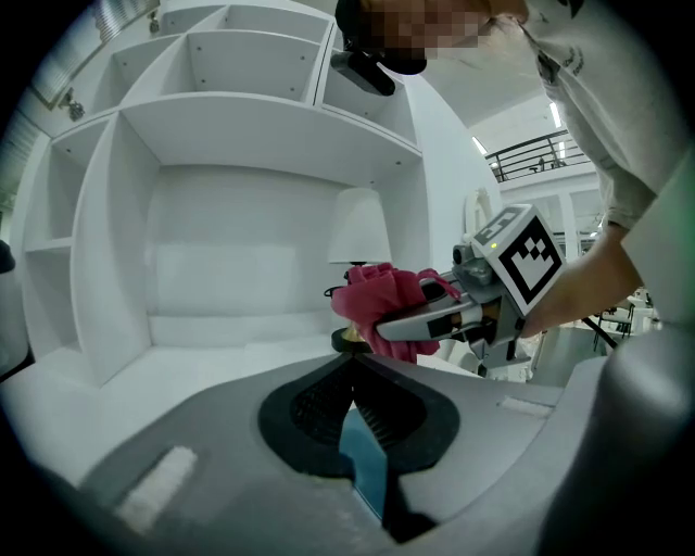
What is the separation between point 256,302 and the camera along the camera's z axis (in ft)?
1.38

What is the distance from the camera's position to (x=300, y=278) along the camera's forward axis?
1.552ft

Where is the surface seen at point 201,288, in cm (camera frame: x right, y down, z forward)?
(-39.3, 3.5, 35.0)

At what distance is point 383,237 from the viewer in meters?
0.35

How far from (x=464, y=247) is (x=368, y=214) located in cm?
22.5

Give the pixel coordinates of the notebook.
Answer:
(365,465)

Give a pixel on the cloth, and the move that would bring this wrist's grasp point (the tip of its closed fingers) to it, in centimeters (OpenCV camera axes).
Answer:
[383,305], offset (2.7, -2.3, 4.9)

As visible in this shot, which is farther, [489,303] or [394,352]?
[394,352]

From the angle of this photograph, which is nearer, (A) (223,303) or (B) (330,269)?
(A) (223,303)

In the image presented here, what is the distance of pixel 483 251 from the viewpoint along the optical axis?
0.352ft

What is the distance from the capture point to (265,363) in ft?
0.99

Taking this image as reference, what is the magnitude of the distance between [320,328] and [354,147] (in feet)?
1.62

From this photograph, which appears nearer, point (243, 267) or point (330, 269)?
point (243, 267)

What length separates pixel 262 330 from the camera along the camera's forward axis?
40.8 cm

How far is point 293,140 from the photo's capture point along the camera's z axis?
28.9 cm

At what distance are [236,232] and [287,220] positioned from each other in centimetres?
14.4

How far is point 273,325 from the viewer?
1.392 feet

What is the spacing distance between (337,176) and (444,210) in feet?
2.06

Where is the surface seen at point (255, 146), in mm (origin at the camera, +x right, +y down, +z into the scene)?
(-212, -295, 286)
